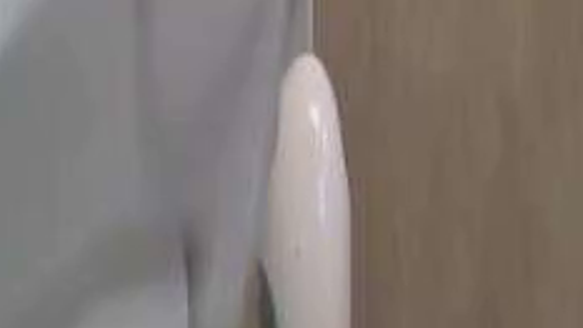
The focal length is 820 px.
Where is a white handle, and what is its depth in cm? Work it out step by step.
Position in the image: (311, 261)
Edge pixels: (266, 274), (351, 274)
Size in the image = 351 - 266 = 85 px
Real size ≈ 2.0 cm
Depth = focal length × real size / size in the image = 820 × 2.0 / 85 = 19.3 cm
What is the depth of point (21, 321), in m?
0.231
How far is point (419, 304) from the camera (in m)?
0.565
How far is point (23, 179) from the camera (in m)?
0.215
